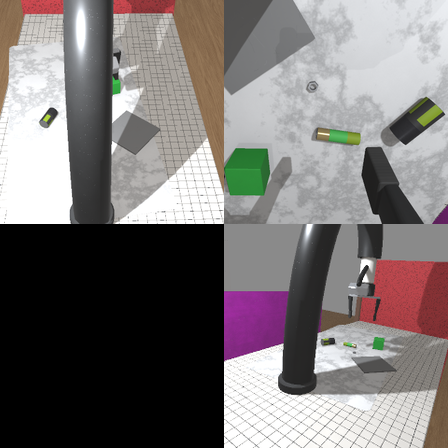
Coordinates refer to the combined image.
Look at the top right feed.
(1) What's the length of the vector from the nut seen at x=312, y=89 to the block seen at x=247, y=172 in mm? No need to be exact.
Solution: 113 mm.
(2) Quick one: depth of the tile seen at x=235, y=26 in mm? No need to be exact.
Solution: 183 mm.
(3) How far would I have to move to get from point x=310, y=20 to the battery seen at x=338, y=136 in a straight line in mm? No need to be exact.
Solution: 122 mm.
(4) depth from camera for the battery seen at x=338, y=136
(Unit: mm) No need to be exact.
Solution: 232 mm.
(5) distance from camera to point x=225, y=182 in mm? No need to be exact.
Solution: 262 mm.
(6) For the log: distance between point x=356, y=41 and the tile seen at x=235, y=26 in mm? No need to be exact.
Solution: 114 mm.
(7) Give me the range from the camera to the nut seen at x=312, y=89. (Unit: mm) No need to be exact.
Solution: 217 mm.
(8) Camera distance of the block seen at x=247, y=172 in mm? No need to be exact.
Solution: 210 mm.
